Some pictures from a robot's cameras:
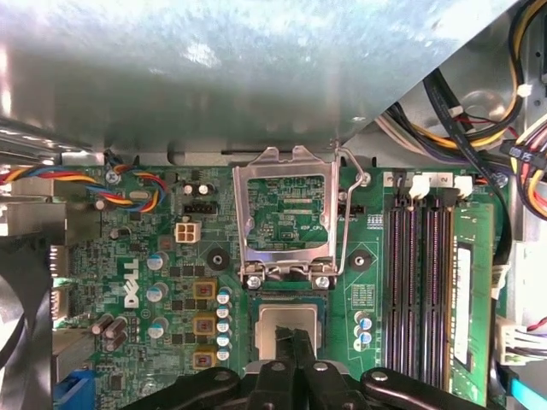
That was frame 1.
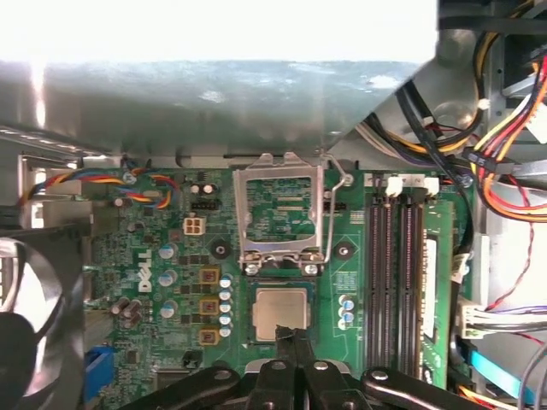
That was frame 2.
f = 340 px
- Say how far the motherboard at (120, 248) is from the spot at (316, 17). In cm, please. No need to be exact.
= 19
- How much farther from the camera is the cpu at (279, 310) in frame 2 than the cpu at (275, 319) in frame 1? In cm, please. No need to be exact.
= 3
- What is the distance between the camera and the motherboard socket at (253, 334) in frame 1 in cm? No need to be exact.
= 18
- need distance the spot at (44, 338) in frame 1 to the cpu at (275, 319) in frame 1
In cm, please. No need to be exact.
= 10
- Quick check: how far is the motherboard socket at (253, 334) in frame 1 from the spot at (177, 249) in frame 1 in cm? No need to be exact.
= 6
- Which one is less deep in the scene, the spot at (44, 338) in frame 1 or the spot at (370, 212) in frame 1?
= spot at (44, 338) in frame 1
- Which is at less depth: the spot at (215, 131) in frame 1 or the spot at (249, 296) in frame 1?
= spot at (215, 131) in frame 1
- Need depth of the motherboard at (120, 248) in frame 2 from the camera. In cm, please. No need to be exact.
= 21
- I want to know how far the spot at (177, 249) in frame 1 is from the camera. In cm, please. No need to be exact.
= 18
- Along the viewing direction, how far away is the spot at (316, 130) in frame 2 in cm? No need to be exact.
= 13
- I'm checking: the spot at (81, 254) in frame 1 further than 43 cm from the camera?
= no
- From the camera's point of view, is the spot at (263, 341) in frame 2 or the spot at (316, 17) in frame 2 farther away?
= spot at (263, 341) in frame 2
